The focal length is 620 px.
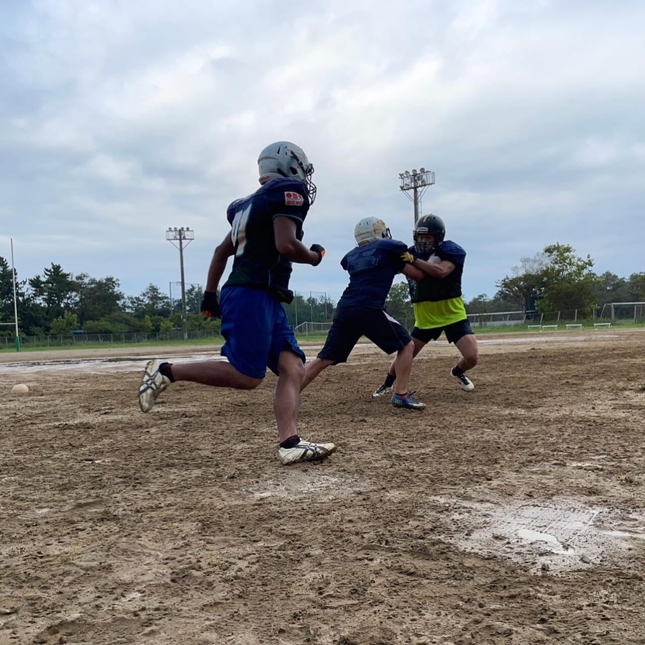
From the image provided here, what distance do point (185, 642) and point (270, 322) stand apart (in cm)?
222

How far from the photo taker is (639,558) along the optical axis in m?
2.09

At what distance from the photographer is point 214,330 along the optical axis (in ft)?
214

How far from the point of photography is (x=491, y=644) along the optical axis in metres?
1.59

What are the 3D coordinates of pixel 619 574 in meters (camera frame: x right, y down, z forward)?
(0.94, 0.80, 1.97)

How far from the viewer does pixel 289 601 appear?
187 centimetres

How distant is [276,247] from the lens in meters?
3.60

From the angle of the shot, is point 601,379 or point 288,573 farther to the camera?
point 601,379

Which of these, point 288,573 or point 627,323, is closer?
point 288,573

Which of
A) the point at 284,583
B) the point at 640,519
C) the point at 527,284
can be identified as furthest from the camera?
the point at 527,284

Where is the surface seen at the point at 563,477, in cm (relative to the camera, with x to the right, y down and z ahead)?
(121, 78, 311)

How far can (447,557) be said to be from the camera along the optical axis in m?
2.14

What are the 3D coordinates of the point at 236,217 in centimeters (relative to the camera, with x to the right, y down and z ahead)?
(-53, -65, 381)

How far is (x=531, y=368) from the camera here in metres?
8.93

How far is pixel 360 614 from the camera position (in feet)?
5.78

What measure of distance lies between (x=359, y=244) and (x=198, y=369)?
265cm

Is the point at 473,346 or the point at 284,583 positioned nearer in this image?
the point at 284,583

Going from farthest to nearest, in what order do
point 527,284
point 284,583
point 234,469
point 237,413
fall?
point 527,284 → point 237,413 → point 234,469 → point 284,583

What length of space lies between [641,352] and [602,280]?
54.6 m

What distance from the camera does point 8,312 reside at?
2611 inches

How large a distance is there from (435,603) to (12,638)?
46.6 inches

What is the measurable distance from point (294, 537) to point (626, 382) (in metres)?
5.59

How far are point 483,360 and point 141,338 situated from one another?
48.1 m
